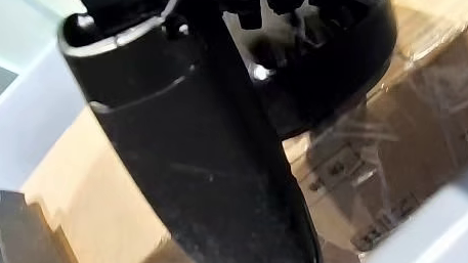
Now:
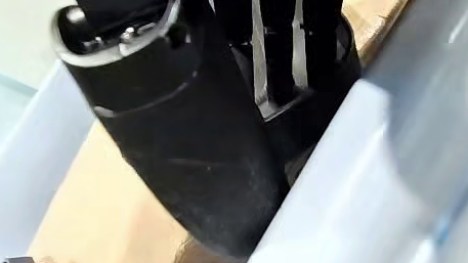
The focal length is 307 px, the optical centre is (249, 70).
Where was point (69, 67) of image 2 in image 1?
on the gripper
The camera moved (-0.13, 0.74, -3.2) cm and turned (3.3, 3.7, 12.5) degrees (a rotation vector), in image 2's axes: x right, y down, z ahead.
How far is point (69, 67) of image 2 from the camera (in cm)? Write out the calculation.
In image 1: it moves with the camera, so can't triangulate
Estimated depth ≈ 5.6 cm
